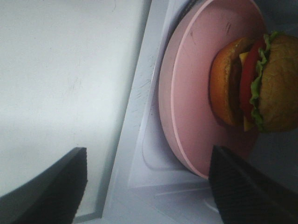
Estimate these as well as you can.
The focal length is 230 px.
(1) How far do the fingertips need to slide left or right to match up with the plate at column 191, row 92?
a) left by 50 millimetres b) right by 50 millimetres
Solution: b
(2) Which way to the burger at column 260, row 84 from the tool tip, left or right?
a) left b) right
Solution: b
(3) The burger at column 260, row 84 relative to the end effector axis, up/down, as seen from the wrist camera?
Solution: Up by 8 millimetres
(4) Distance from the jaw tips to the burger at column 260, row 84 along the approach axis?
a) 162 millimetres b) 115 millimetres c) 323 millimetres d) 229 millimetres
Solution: b
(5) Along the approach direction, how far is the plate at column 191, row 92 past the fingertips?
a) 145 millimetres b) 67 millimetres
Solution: a
